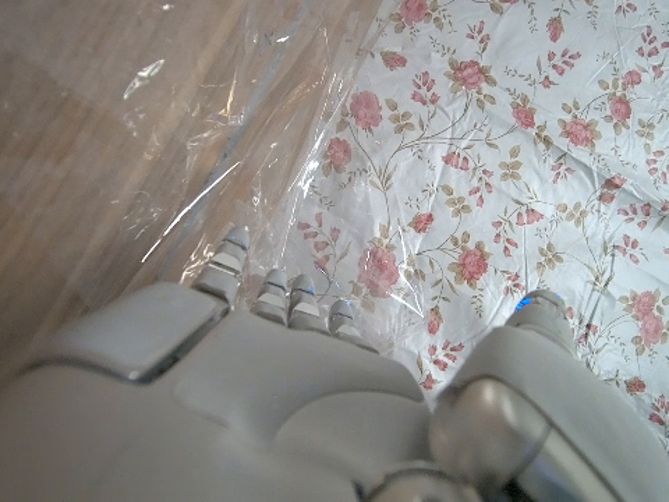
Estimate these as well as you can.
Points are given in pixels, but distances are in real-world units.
Based on this photo, what's the distance between the point at 459,41 and the point at 485,278?

426 millimetres

Based on this photo, what's the distance between the point at 403,123 and the point at 152,275?

502 millimetres

Based on this photo, what's the distance between the point at 601,70 and the point at 374,218?

551 millimetres

